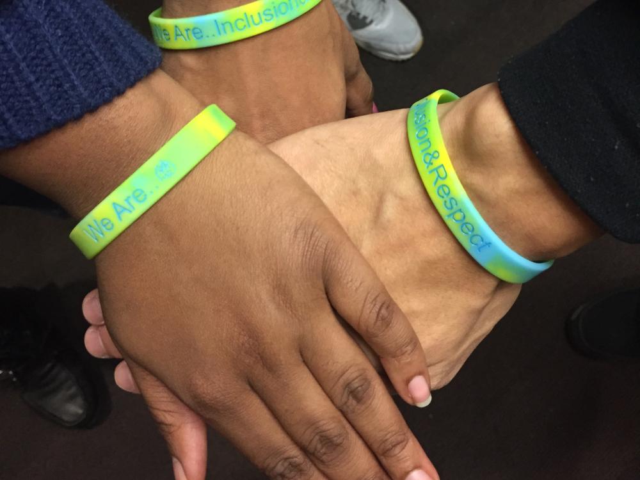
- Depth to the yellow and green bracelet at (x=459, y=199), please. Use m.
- 0.203 metres
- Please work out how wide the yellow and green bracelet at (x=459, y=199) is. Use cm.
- 1.0 centimetres
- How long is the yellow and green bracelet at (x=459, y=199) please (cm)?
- 6.3 centimetres
